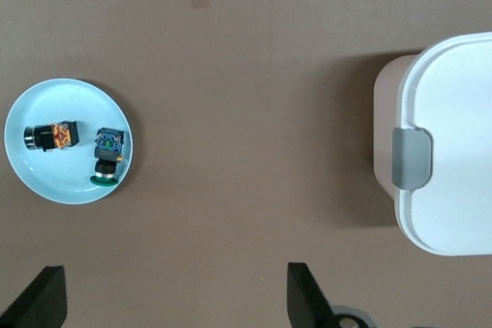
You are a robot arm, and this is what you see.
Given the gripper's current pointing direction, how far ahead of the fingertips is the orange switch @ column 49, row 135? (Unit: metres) around 0.355 metres
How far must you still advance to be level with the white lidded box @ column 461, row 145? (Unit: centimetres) around 21.6 centimetres
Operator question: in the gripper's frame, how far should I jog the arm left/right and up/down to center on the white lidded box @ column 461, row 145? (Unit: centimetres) 27.2 centimetres to the right / 2.7 centimetres up
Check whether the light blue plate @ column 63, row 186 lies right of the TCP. no
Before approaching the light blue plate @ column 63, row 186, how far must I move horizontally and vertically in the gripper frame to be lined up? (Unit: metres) 0.200 metres to the left / 0.058 metres down
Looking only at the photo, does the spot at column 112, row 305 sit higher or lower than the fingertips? lower
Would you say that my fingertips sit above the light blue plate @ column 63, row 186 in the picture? no
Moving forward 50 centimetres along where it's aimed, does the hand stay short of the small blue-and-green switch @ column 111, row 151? no
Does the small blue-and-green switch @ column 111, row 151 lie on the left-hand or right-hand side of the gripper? left
